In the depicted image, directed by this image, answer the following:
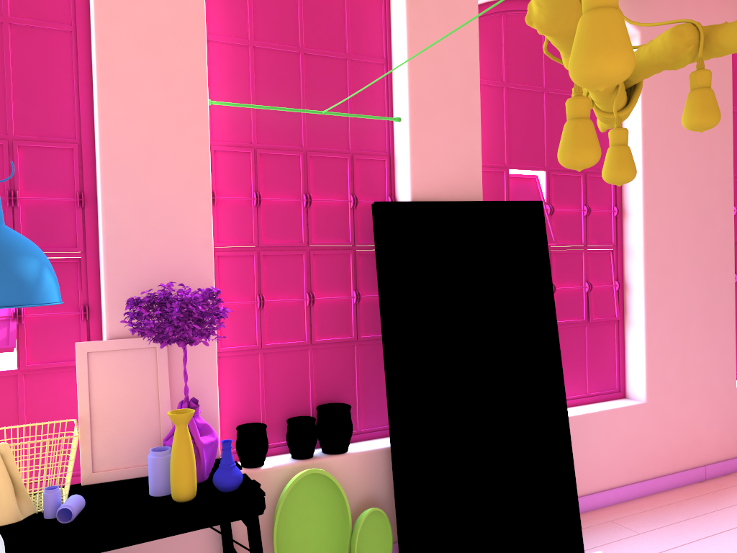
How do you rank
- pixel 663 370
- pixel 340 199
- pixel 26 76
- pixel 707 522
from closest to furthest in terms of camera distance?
pixel 26 76, pixel 340 199, pixel 707 522, pixel 663 370

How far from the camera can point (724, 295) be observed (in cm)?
530

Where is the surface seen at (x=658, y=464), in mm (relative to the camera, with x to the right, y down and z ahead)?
(2253, 1406, 4963)

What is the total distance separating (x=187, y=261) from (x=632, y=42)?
3776mm

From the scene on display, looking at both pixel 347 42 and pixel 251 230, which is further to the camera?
pixel 347 42

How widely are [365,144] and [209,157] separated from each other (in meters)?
1.08

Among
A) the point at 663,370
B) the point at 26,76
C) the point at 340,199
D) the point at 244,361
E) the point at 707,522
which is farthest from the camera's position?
the point at 663,370

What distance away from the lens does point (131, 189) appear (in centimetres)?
321

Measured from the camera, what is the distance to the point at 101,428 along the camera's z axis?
3.08 metres

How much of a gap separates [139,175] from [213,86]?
739 millimetres

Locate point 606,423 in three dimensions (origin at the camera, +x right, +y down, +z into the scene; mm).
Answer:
(1755, 1031, 4708)

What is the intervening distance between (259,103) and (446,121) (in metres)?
1.18

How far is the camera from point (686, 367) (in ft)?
16.7

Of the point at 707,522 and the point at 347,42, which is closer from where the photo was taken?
the point at 347,42

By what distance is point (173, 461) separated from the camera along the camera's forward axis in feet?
8.98

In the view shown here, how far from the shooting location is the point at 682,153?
5056 mm

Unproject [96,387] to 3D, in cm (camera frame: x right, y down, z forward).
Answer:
(-132, 50, 310)

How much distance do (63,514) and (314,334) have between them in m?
1.68

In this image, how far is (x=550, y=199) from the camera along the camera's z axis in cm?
472

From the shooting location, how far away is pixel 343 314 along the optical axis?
3.98 m

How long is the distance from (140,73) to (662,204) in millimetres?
3871

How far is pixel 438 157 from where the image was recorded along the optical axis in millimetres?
4027
